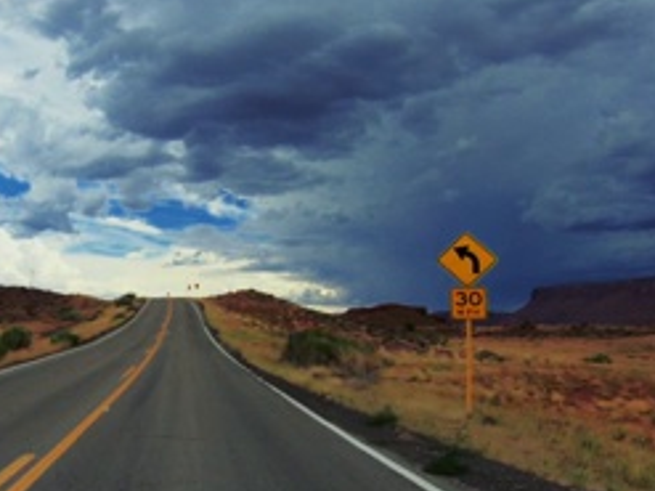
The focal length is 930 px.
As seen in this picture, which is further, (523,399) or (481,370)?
(481,370)

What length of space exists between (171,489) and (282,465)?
2.46 m

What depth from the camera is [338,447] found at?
13.9 meters

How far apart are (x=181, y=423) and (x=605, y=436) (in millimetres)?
8351

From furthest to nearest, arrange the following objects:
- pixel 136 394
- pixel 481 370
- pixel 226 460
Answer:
1. pixel 481 370
2. pixel 136 394
3. pixel 226 460

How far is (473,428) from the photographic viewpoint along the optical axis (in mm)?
16613

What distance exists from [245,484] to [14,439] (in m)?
4.60

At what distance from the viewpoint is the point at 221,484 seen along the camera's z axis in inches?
392

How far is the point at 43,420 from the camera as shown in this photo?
15.6 meters

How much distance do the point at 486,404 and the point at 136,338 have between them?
39.1m

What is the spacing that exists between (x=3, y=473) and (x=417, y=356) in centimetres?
4768

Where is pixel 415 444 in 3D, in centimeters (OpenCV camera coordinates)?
(128, 309, 1488)

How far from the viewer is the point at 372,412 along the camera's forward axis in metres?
19.6

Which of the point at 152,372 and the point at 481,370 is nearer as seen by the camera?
the point at 152,372

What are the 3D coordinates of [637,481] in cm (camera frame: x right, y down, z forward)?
(341, 267, 1131)

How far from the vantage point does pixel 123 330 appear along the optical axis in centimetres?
7317

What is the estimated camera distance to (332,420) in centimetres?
1829

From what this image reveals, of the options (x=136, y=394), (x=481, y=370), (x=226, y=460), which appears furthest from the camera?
(x=481, y=370)

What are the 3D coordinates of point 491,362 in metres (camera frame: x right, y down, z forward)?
(8.87, 6.56, 54.54)

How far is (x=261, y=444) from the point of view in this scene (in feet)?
45.2

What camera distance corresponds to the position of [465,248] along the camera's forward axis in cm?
1917

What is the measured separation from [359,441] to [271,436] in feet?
4.49

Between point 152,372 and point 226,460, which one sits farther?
point 152,372
